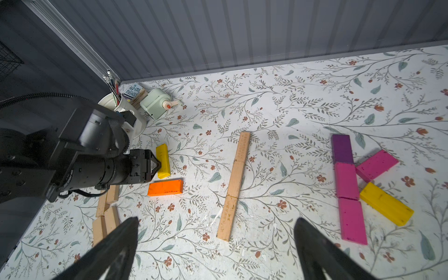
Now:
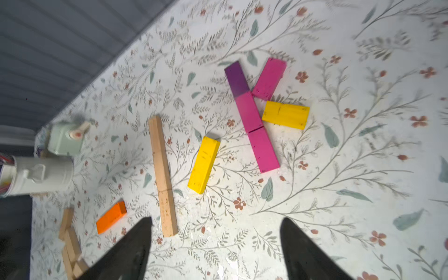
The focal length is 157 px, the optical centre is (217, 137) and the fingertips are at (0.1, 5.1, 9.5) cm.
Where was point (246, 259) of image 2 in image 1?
out of view
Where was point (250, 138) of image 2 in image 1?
[340, 202]
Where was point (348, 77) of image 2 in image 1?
out of view
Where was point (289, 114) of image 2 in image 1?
[390, 205]
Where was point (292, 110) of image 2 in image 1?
[394, 204]
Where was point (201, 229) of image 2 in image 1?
[256, 252]
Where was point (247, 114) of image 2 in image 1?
[345, 182]
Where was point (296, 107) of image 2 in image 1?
[400, 204]
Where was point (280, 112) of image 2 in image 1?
[381, 198]
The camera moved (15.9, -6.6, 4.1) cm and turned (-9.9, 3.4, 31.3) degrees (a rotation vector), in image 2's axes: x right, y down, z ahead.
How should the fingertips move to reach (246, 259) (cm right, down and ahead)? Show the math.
Same point in image 1: out of view, so can't triangulate
Estimated depth ~ 23.7 cm
Right of the camera ~ 4.5 cm
Down from the camera ~ 17.2 cm
From the fingertips = (right, down, depth) - fingertips = (4.5, 17.2, 23.7) - (0.1, 5.1, 9.5) = (4.4, 12.1, 14.2) cm
Between the fingers? no
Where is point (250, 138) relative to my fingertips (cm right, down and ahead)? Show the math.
Same point in image 1: (340, 202)
Lens distortion: small
With the camera's turn undone = (340, 202) rotated by (9.9, -3.4, -31.3) degrees = (332, 106)
Disparity in x = 332 - 250 = 82 px
Pixels from centre = 332 - 217 = 115 px
Depth = (focal length * move right - pixels from centre * move ahead) / disparity = (157 * 15.9 - 115 * 4.1) / 82 = (2496.3 - 471.5) / 82 = 2024.8 / 82 = 24.7 cm
Right of the camera = (x - centre x) * depth / focal length = (250 - 217) * 24.7 / 157 = 5.2 cm
Down from the camera = (y - centre y) * depth / focal length = (138 - 137) * 24.7 / 157 = 0.2 cm
From the fingertips = (right, down, depth) - fingertips = (5.2, 0.2, 24.7) - (0.1, 5.1, 9.5) = (5.1, -4.9, 15.2) cm
Between the fingers? no
